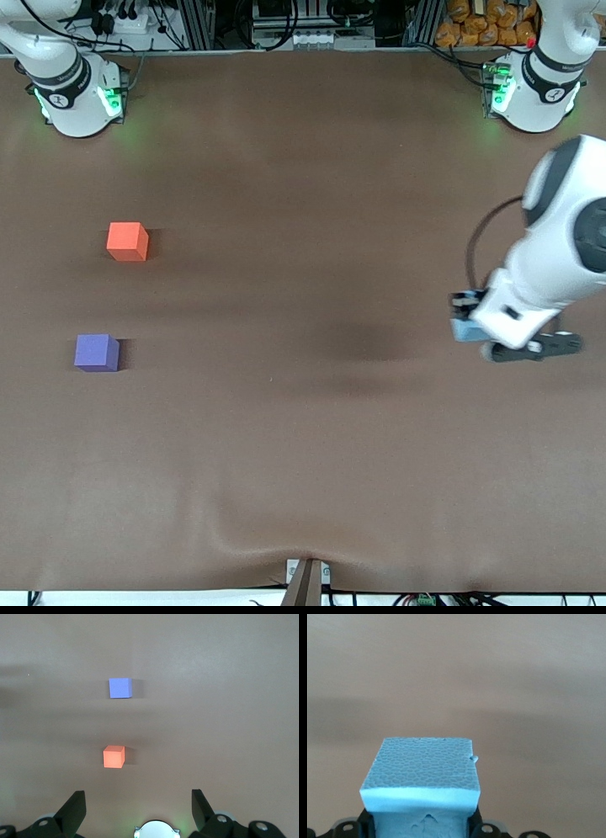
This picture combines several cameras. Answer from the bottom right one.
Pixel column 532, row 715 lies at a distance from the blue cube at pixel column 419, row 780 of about 11.5 inches.
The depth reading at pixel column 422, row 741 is 7.1 inches.
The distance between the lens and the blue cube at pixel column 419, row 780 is 5.5 inches.
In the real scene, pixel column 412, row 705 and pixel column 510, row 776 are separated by 7.8 inches, point to point.
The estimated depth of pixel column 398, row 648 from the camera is 13.5 inches.
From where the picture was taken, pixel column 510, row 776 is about 16.6 inches away.
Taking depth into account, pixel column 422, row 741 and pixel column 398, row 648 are 8.3 inches apart.
